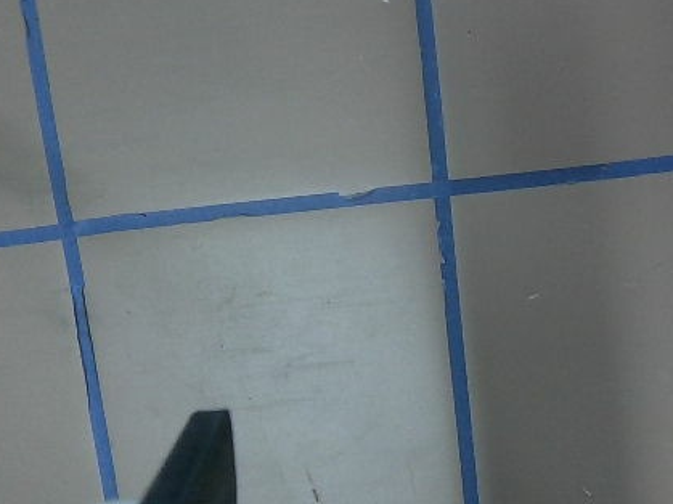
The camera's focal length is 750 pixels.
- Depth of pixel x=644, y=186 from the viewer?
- It's 44.2 centimeters away.
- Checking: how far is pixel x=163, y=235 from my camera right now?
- Looks like 48.5 centimeters.
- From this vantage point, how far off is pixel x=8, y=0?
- About 47.5 centimeters from the camera.
